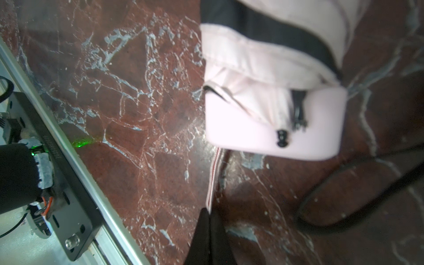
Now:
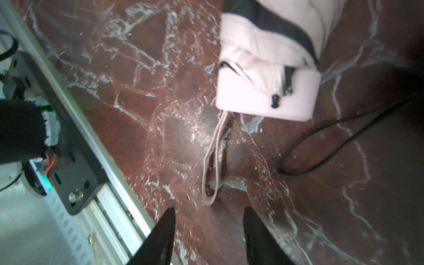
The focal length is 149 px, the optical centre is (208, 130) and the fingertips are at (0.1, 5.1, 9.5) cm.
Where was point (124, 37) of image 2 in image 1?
[106, 68]
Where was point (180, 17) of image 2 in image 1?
[160, 38]
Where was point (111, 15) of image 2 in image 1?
[91, 45]
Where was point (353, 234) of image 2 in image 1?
out of view
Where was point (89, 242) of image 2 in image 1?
out of view
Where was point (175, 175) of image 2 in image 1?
[172, 218]
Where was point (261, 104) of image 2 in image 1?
[263, 139]
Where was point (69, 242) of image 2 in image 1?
out of view
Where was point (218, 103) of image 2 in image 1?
[208, 137]
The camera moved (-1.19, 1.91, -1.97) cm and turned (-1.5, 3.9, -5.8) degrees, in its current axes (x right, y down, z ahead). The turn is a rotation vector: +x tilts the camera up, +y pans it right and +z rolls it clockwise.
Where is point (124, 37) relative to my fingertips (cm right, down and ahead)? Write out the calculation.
Match in image 1: (106, 68)
Lens distortion: small
Without the rotation = (106, 68) rotated by (1.5, -3.9, 5.8) degrees = (97, 49)
Shift in x = 97 - 124 = -27 px
Pixels from centre = 97 - 208 = -111 px
Depth = (focal length * move right - pixels from centre * move ahead) / shift = (149 * (-1.19) - (-111) * (-1.97)) / (-27) = (-177.31 - 218.67) / (-27) = -395.98 / (-27) = 14.7 cm
Right of the camera: about -8.3 cm
Down from the camera: about -8.5 cm
Offset = (right, down, depth) - fingertips = (-8.3, -8.5, 14.7) - (0.1, 5.1, 9.5) = (-8.4, -13.6, 5.2) cm
If I closed now, would that point be between the fingertips? no
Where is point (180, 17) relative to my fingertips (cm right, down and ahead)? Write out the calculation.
Match in image 1: (160, 38)
Lens distortion: small
Without the rotation = (160, 38) rotated by (1.5, -3.9, 5.8) degrees = (158, 25)
Shift in x = 158 - 180 = -22 px
Pixels from centre = 158 - 208 = -50 px
Depth = (focal length * move right - pixels from centre * move ahead) / shift = (149 * (-1.19) - (-50) * (-1.97)) / (-22) = (-177.31 - 98.5) / (-22) = -275.81 / (-22) = 12.5 cm
Right of the camera: about -2.3 cm
Down from the camera: about -8.9 cm
Offset = (right, down, depth) - fingertips = (-2.3, -8.9, 12.5) - (0.1, 5.1, 9.5) = (-2.4, -14.0, 3.0) cm
If I closed now, would that point be between the fingertips? no
